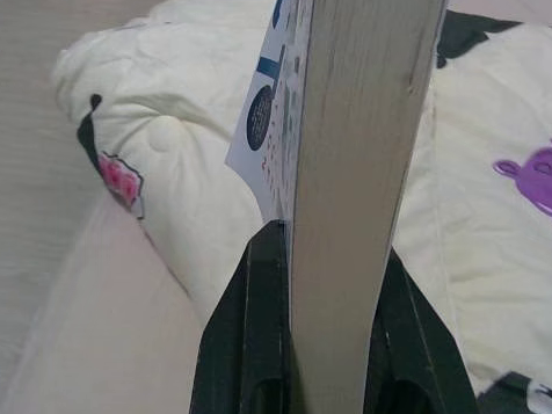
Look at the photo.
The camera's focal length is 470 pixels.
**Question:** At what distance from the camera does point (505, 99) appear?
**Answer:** 48.3 cm

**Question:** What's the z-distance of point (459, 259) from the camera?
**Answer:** 37.3 cm

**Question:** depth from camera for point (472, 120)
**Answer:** 46.7 cm

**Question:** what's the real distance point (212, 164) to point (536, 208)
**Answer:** 27.7 cm

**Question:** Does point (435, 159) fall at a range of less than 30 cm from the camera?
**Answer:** no

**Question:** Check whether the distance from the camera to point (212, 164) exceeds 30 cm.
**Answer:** yes

